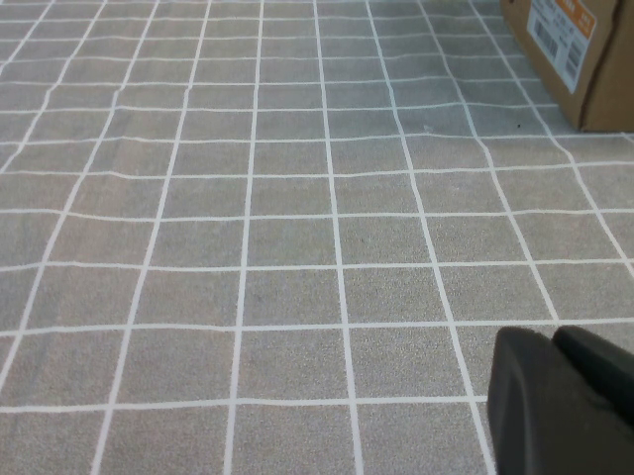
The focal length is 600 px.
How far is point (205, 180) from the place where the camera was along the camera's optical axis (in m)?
0.360

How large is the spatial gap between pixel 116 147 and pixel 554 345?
1.111ft

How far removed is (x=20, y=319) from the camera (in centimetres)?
28.2

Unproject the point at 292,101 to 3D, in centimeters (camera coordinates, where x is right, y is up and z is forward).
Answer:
(-1.5, 10.7, 42.8)

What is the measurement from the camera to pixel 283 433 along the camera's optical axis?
23.7 cm

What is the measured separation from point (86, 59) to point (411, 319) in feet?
1.149

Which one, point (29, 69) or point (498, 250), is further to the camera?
point (29, 69)

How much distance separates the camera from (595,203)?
341 millimetres

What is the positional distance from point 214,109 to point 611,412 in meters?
0.375

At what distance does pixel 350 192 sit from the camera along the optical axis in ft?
1.147

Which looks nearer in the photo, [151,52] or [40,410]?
[40,410]

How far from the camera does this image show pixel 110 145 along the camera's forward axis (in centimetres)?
38.8

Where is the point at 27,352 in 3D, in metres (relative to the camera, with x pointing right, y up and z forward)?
(-0.126, -0.045, 0.267)

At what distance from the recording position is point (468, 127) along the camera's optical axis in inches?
15.76

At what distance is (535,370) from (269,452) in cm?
15.9

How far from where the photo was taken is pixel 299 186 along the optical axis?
35.5 cm

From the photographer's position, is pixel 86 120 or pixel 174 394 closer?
pixel 174 394

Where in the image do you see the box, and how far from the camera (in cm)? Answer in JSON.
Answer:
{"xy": [575, 54], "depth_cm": 39.0}
